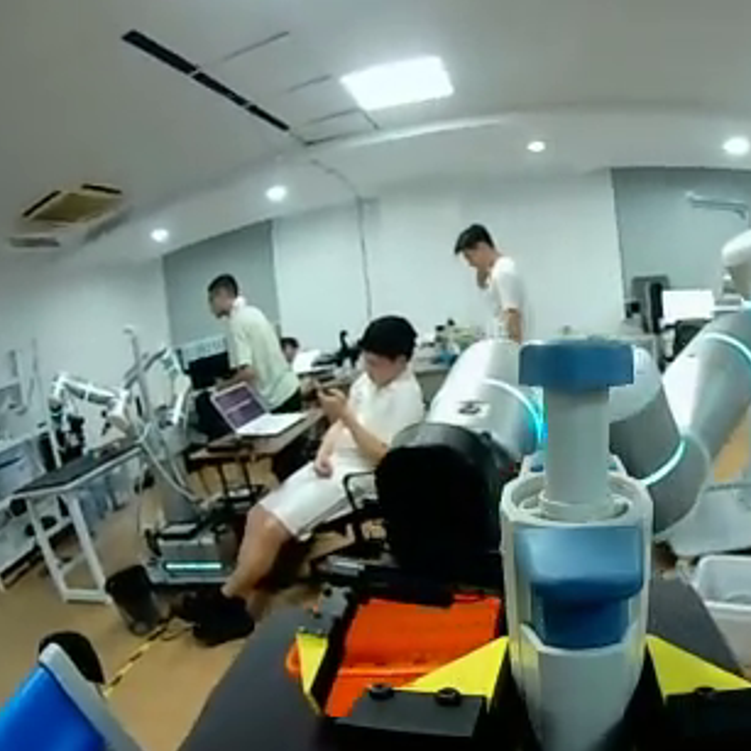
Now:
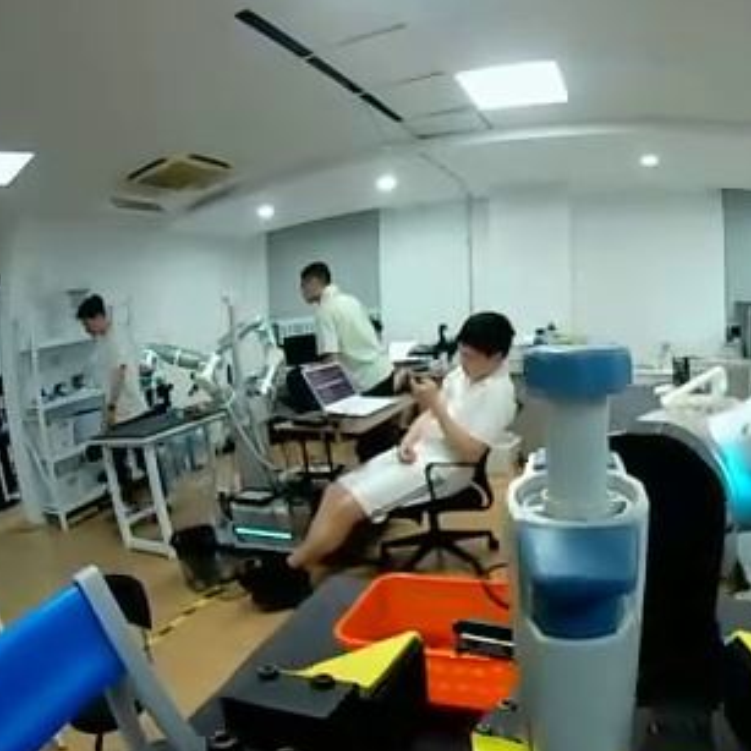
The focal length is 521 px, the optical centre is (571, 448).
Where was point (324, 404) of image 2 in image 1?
[235, 427]
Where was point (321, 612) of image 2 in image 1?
[275, 643]
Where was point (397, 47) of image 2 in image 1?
[282, 55]
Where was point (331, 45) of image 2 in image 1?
[217, 59]
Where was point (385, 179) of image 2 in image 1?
[275, 189]
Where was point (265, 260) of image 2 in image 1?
[163, 285]
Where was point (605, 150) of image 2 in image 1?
[492, 140]
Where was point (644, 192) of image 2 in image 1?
[533, 178]
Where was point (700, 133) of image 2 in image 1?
[588, 116]
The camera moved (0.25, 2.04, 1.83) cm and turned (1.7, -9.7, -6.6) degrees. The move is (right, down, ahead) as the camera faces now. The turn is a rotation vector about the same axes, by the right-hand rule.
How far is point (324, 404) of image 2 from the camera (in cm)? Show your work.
In image 1: (235, 427)
Lens distortion: too large to triangulate
Depth by eye: about 239.7 cm
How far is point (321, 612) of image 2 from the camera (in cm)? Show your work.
In image 1: (275, 643)
Lens distortion: too large to triangulate
Depth by eye: about 68.3 cm
